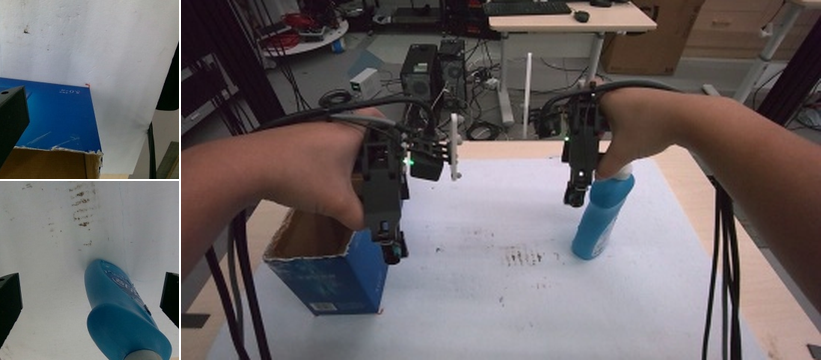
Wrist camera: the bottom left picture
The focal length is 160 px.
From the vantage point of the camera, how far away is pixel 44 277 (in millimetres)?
293

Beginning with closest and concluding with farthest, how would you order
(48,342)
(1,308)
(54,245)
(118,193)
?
(1,308)
(118,193)
(54,245)
(48,342)

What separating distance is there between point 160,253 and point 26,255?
232 mm

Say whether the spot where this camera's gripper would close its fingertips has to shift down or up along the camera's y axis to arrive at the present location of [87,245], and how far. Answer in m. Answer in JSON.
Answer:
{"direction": "up", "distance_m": 0.049}

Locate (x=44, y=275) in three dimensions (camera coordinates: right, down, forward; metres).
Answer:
(-0.082, 0.009, 0.292)

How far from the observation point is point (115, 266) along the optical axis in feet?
0.918

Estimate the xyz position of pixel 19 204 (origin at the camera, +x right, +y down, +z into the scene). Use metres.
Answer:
(-0.111, -0.105, 0.247)

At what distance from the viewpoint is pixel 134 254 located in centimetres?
28.6

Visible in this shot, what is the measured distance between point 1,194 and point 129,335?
265 millimetres

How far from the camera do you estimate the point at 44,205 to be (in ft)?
0.821

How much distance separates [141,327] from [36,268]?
20.9 cm

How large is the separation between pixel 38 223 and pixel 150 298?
24.4 centimetres

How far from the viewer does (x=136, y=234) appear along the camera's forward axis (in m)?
0.274

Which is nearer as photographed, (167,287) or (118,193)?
(167,287)

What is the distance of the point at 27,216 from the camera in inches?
10.01

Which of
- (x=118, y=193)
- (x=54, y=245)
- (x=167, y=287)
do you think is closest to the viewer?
(x=167, y=287)

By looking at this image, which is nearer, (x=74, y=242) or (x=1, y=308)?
(x=1, y=308)

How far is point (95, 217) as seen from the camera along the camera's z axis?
26.1 centimetres

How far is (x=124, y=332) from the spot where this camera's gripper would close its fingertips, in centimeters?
5.9

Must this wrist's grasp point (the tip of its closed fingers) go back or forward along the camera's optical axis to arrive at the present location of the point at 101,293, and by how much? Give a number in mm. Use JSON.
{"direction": "forward", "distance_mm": 74}

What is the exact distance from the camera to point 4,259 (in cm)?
27.8

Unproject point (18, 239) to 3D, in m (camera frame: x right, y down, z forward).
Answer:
(-0.121, -0.053, 0.267)

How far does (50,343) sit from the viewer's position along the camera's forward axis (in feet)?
1.145

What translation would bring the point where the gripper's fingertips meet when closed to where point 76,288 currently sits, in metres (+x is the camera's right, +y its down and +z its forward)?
(-0.023, 0.028, 0.192)

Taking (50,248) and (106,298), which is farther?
(50,248)

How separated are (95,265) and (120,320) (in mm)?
130
